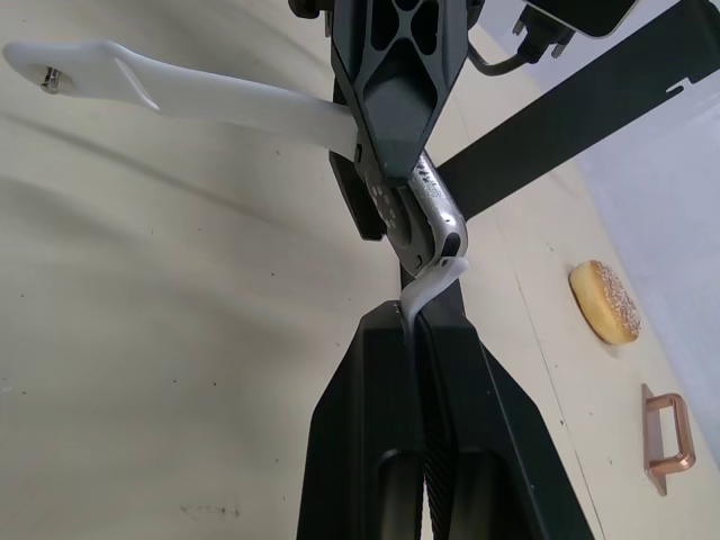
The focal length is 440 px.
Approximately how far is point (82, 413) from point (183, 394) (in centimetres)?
2.8

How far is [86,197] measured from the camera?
142mm

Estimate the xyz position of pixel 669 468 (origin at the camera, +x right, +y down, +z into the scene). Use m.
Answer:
(0.265, 0.169, 0.365)

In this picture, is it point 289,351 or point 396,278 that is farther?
point 396,278

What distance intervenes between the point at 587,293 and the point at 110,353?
0.43 meters

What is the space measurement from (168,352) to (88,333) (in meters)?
0.02

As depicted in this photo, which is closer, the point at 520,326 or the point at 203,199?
the point at 203,199

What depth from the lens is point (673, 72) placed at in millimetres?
199

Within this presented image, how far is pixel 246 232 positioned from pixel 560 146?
17.9cm

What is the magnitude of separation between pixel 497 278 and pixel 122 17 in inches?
11.12

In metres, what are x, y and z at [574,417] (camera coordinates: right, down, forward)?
(0.160, 0.111, 0.322)

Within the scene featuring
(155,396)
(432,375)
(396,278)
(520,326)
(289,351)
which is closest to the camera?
(432,375)

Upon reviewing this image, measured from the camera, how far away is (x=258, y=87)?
0.283 feet

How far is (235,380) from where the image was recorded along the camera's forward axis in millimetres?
149

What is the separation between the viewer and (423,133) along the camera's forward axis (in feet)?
0.29

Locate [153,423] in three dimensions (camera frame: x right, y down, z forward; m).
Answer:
(-0.059, 0.045, 0.126)

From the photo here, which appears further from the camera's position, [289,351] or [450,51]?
[289,351]

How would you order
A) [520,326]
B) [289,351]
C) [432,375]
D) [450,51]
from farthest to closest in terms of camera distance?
[520,326]
[289,351]
[450,51]
[432,375]

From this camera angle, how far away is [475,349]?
0.07 meters

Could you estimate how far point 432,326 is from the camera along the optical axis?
74mm

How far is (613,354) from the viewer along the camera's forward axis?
1.468ft

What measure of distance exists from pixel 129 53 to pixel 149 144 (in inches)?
3.57

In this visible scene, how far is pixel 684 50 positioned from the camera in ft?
0.62
